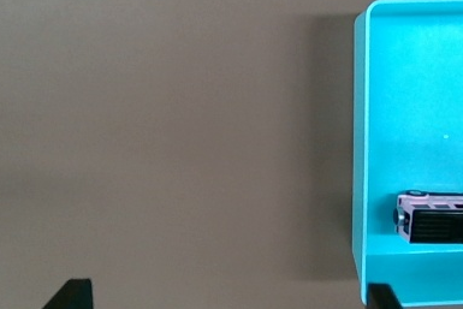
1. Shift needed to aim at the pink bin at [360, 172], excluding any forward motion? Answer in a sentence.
I don't see a pink bin.
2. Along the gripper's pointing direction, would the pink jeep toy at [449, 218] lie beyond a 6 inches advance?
yep
